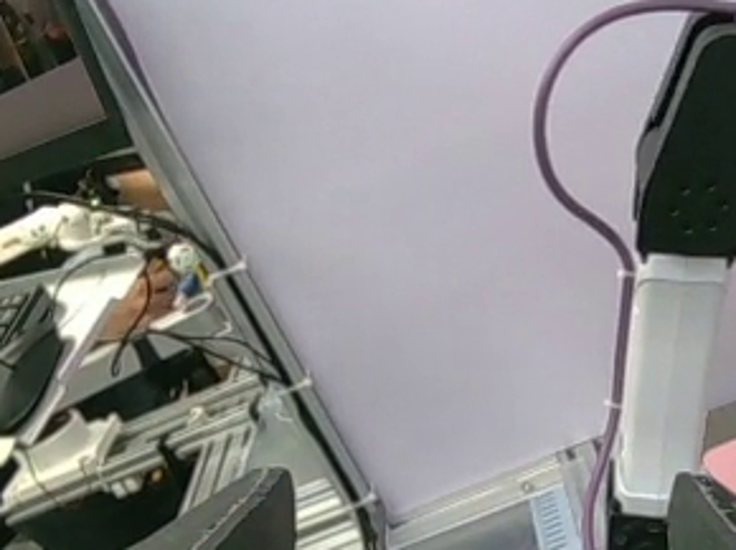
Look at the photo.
measured depth of the spot at pixel <691, 97>: 52.0 centimetres
depth of the spot at pixel <214, 424>: 149.8 centimetres
viewer distance to the spot at pixel <31, 148>: 83.1 centimetres
extra camera distance the spot at pixel <470, 105> compared to the spot at pixel <663, 490>: 27.0 centimetres
direct distance the spot at pixel <374, 231>–the spot at pixel <214, 424>: 65.2 centimetres
3D dist the spot at pixel <691, 97> to the spot at pixel <493, 315>: 47.6 centimetres
the spot at pixel <493, 315> depth estimate: 97.4 centimetres
depth at the spot at pixel <374, 231>: 94.8 centimetres
